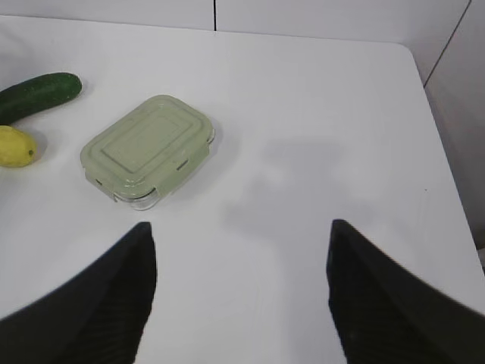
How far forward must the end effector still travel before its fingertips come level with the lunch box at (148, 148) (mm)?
291 millimetres.
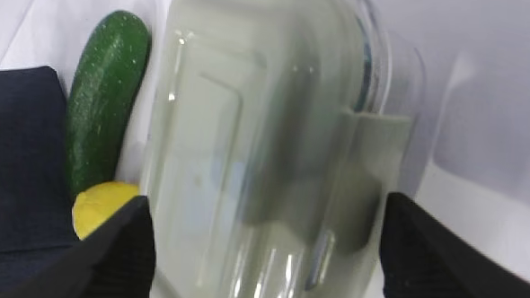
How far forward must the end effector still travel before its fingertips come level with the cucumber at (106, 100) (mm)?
195 millimetres.
